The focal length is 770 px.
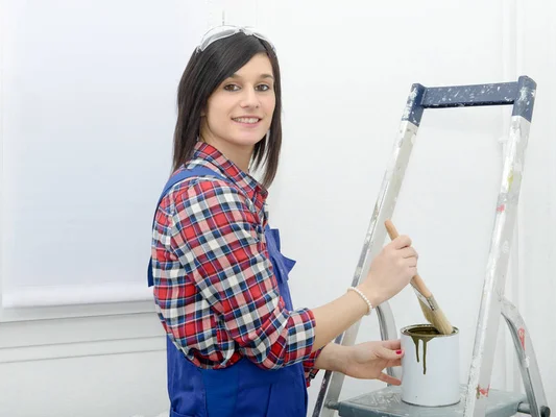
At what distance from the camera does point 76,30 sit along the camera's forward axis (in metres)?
1.97

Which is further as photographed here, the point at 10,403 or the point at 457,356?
the point at 10,403

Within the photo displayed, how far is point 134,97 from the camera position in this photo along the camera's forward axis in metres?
2.03

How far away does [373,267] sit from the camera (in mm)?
1382

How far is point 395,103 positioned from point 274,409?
1.15 m

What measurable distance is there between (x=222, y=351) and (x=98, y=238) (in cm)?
81

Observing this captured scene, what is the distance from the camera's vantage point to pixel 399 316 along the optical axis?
230 centimetres

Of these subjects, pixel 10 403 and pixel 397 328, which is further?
pixel 397 328

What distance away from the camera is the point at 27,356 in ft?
6.46

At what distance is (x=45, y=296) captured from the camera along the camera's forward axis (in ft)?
6.38

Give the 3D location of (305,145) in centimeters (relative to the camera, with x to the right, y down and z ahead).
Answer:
(8, -18, 220)

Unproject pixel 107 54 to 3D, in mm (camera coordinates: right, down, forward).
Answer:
(-444, -402, 2002)

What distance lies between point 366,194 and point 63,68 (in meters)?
0.92

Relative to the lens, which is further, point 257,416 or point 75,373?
point 75,373

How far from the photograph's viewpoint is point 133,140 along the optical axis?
203cm

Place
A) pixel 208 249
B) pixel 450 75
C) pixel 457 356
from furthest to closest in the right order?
pixel 450 75 → pixel 457 356 → pixel 208 249

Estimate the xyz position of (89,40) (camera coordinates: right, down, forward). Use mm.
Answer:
(-488, -436, 1984)

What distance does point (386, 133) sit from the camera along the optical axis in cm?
225

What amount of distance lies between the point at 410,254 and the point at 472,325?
3.47ft

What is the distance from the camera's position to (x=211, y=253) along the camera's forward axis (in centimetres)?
123

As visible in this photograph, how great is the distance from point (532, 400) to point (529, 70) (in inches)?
42.2

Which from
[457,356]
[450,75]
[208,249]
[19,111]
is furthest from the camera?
[450,75]

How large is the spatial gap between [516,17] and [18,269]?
159 cm
